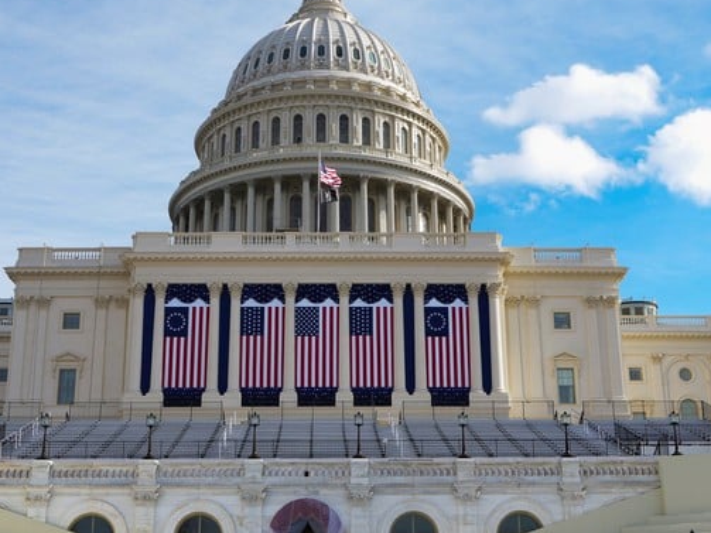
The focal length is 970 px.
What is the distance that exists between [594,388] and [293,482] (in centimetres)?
3244

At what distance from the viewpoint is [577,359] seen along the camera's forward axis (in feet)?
212

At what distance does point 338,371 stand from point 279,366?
12.3 ft

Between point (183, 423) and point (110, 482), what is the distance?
1725 centimetres

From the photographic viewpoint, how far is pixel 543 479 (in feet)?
123

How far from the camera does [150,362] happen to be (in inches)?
2386

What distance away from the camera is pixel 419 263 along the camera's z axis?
207 feet

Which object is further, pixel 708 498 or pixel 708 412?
pixel 708 412

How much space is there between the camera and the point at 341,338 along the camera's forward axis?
61377 millimetres

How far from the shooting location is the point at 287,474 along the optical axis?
3729 centimetres

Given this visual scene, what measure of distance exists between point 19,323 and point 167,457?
28.0 meters

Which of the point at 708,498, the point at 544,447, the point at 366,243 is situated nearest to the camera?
the point at 708,498

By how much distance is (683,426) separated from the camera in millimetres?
51119

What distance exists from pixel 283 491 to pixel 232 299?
1040 inches

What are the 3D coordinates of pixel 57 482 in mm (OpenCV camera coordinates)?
(-11560, 8388, 36941)

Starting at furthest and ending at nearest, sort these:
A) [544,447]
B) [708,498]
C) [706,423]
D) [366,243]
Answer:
1. [366,243]
2. [706,423]
3. [544,447]
4. [708,498]

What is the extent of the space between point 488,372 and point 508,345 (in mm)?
4619

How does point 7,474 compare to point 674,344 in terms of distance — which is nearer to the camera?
point 7,474

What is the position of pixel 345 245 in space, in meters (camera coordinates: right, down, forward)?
(-0.66, -1.37, 63.71)

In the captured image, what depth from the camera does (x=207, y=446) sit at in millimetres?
44004

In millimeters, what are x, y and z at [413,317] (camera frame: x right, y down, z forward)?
(3726, 3299, 62283)

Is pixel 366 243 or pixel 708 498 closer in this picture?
pixel 708 498

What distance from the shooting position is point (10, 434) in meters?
49.0
